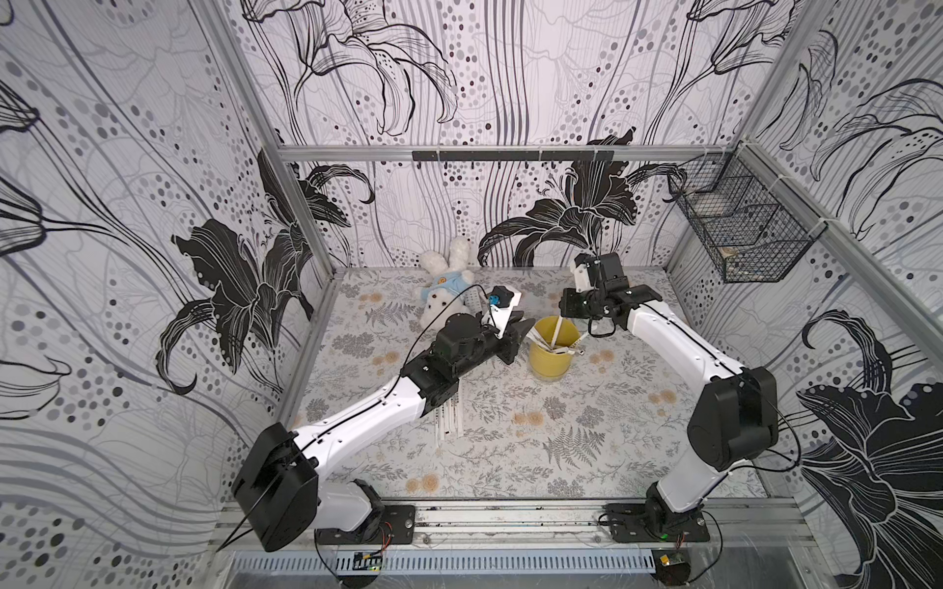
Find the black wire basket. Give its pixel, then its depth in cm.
(744, 217), 91.0 cm
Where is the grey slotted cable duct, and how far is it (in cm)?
(614, 563), 71.2 cm
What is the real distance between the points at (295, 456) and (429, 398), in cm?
19.0
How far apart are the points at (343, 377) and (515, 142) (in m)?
0.78
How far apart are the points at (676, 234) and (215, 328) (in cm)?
129.7
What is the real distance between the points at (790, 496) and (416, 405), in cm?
85.9
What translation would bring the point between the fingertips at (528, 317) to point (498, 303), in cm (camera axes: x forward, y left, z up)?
-11.8, 6.8, 2.9
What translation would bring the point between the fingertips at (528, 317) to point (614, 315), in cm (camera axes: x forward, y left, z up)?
-9.1, -14.1, 0.7
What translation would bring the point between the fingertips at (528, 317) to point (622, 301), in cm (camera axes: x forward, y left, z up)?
-10.6, -14.9, 3.3
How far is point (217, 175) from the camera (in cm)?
74.7
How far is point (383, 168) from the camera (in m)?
0.99
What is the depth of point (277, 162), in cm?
94.3
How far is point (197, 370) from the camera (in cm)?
70.7
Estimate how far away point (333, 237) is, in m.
1.17
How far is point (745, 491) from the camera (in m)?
0.79
